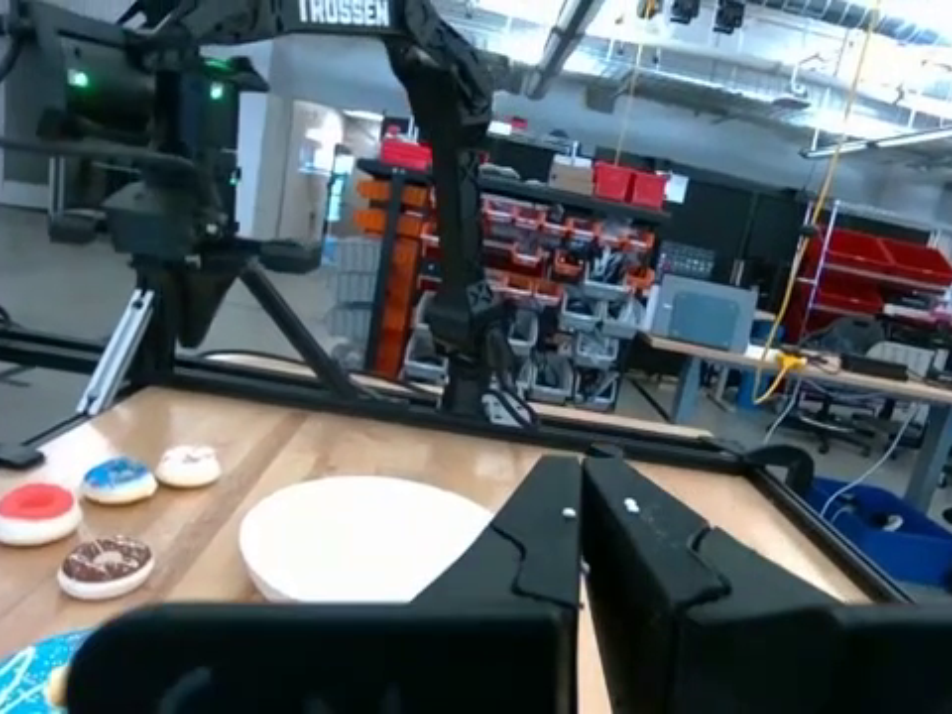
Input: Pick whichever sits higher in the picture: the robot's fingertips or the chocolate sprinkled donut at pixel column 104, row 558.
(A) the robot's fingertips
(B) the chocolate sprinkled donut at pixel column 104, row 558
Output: (A)
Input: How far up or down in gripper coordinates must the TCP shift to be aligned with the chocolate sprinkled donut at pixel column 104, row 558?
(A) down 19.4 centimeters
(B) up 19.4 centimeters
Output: (A)
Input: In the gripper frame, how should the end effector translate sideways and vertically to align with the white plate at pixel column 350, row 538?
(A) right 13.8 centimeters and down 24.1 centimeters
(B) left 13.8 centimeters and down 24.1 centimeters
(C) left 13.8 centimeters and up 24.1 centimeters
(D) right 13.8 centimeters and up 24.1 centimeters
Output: (B)
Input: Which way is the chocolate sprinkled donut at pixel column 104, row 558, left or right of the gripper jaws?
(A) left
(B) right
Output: (A)
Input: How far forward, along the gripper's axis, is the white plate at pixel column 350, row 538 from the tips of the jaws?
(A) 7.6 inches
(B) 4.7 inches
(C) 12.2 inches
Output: (C)
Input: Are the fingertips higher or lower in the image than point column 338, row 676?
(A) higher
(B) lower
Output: (A)
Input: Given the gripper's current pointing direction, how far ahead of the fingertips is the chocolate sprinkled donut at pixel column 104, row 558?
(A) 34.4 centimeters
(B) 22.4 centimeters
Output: (B)
